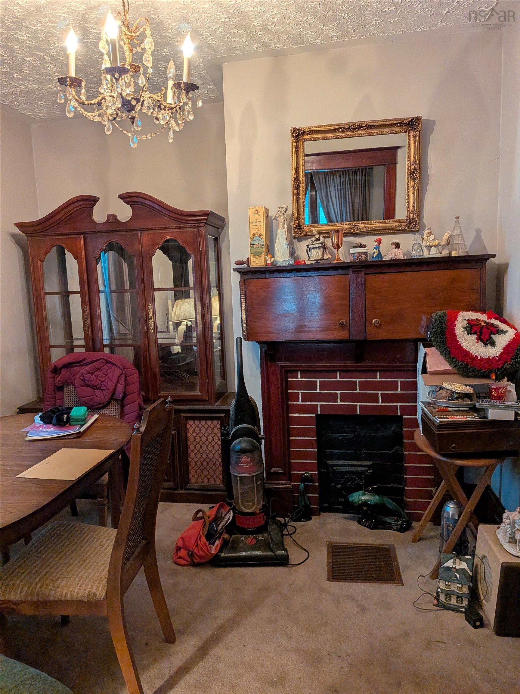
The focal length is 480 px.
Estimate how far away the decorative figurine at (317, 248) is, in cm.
245.6
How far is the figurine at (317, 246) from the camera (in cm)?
245.6
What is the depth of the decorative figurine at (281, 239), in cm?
255.9
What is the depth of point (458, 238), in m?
2.293
